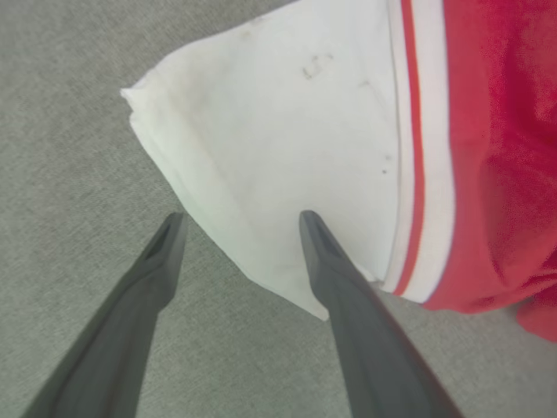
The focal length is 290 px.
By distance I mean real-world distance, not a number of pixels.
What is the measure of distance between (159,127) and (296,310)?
0.343 ft

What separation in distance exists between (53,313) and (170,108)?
114 millimetres

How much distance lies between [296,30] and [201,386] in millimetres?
172

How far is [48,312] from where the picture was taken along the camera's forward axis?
128 millimetres

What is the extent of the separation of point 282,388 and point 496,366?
113 millimetres

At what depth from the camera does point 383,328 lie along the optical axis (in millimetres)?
65

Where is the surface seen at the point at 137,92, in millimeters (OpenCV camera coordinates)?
(-62, -52, 118)

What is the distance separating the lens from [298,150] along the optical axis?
126mm

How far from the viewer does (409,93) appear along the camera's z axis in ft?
0.387

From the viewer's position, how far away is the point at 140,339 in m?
0.066

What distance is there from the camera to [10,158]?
4.76 inches

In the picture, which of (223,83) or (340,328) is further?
(223,83)

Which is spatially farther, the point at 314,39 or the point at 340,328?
the point at 314,39

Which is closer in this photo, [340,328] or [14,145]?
[340,328]

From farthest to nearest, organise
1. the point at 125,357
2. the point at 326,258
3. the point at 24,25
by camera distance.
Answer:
the point at 24,25, the point at 326,258, the point at 125,357

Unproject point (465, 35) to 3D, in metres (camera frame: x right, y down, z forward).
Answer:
(0.072, -0.067, 0.110)

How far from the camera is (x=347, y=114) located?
0.409 feet

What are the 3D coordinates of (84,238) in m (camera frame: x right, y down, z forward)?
(-0.091, 0.014, 0.126)

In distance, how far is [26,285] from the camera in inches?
4.96

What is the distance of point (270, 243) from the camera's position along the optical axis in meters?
0.131

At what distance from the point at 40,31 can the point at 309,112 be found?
0.133 m

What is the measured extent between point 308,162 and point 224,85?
0.051 m

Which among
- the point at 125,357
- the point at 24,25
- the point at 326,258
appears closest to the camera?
the point at 125,357
